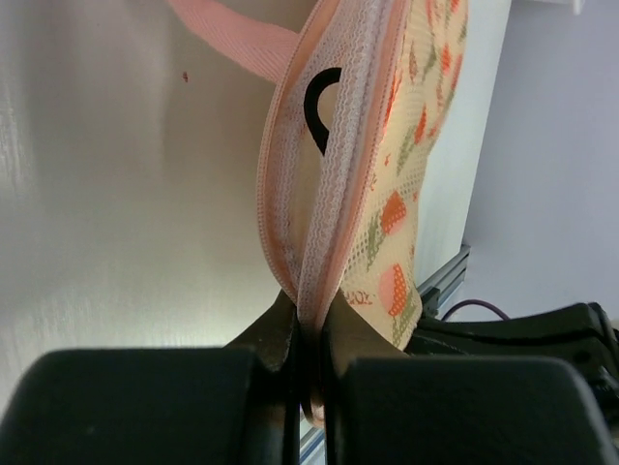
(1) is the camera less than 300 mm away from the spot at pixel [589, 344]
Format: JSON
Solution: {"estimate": true}
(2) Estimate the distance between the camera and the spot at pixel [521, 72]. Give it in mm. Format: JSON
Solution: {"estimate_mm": 605}
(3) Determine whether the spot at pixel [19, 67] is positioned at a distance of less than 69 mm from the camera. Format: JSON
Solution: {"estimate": false}
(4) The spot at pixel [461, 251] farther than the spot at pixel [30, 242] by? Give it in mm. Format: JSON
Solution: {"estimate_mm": 558}
